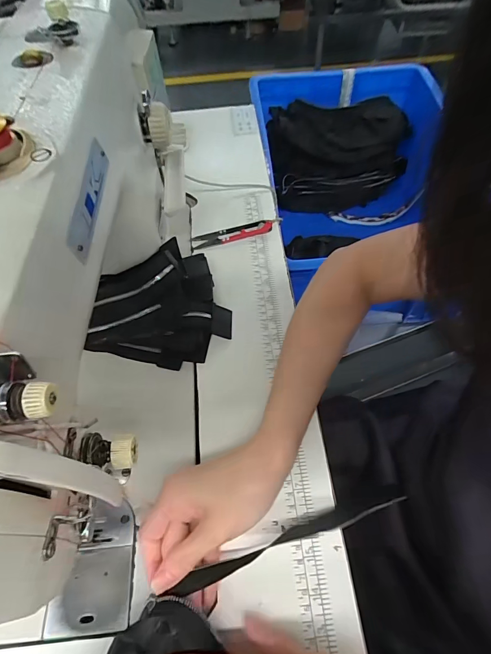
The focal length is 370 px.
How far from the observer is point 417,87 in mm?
870

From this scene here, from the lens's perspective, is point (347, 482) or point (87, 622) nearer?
point (87, 622)

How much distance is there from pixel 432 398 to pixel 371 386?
0.564 metres

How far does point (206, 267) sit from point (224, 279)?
0.096ft

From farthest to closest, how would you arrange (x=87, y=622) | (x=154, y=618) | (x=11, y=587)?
(x=87, y=622) → (x=154, y=618) → (x=11, y=587)

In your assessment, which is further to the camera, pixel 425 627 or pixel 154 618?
pixel 425 627

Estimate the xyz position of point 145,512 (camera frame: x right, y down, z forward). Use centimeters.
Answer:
(-8.5, 15.7, 31.4)

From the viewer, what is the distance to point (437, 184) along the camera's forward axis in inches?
30.98

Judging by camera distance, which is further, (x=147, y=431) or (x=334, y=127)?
(x=334, y=127)

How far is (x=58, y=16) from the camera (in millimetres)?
284

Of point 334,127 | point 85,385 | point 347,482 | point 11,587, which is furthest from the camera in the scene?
point 334,127

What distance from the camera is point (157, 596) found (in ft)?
0.840

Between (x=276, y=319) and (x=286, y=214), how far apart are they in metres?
0.518

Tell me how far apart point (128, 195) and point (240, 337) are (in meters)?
0.183

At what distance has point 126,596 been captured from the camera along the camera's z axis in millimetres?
283

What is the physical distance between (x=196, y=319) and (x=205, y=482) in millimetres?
173

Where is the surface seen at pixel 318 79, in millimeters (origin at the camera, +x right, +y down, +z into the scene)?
(162, -546, 835)

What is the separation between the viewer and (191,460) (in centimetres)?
33.4

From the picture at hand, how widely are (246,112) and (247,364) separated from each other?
472 millimetres

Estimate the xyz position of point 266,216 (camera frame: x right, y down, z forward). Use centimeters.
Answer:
(2.7, -14.6, 49.5)

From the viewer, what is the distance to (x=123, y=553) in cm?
29.7

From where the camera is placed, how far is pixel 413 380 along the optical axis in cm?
104.2

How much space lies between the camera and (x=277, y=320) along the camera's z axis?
40.9cm
